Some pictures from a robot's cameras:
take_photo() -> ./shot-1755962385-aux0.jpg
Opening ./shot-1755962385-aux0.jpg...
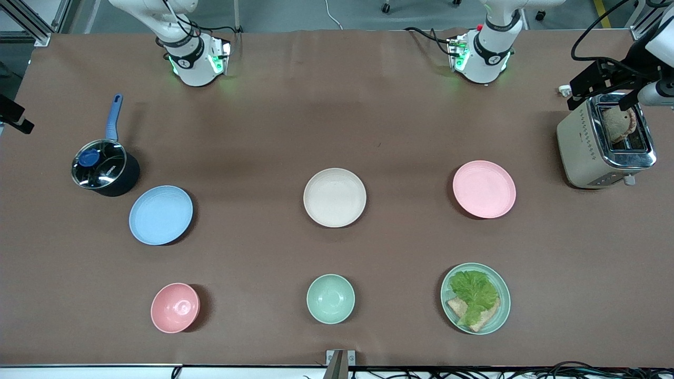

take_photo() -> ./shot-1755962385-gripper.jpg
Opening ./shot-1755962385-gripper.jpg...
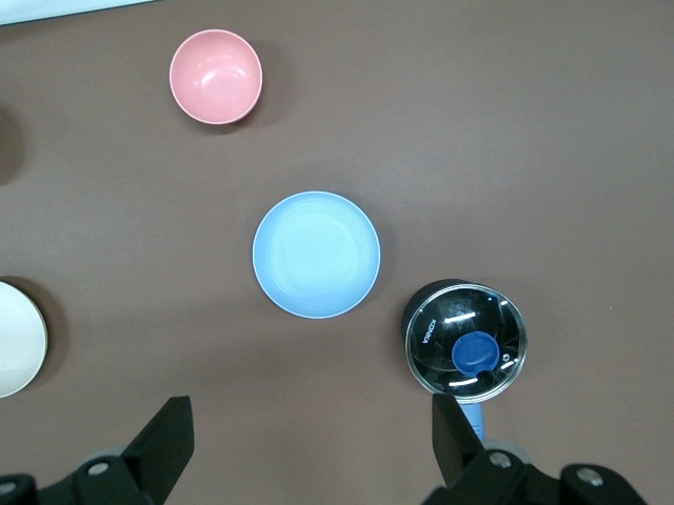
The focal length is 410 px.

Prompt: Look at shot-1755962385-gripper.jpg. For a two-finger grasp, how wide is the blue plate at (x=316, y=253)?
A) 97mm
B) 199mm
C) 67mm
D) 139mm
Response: B

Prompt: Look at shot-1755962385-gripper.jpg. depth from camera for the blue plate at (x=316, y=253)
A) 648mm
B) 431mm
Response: A

